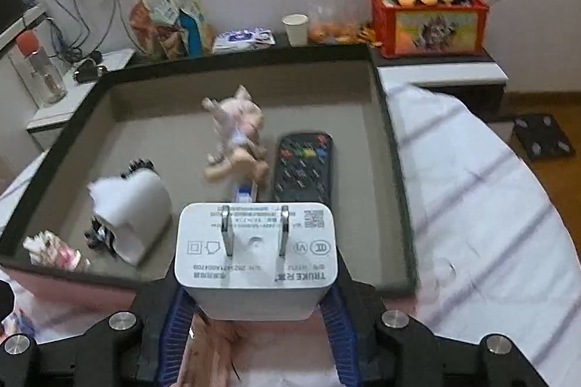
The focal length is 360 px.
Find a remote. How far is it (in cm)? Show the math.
Pixel: (303, 154)
Edges: (275, 167), (331, 170)
Apparent size = √((331 - 275)² + (170 - 167)²) = 56 px
Physical size ≈ 4.3 cm
Depth = focal length × physical size / apparent size = 360 × 4.3 / 56 = 27.6 cm
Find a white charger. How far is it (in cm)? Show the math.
Pixel: (251, 262)
Edges: (175, 262), (337, 262)
Apparent size = 337 - 175 = 162 px
Physical size ≈ 4.3 cm
Depth = focal length × physical size / apparent size = 360 × 4.3 / 162 = 9.6 cm
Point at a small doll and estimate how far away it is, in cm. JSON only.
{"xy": [238, 117], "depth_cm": 27.7}
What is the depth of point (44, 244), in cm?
22.6
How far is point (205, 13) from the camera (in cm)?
113.0
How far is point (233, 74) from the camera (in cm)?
34.6
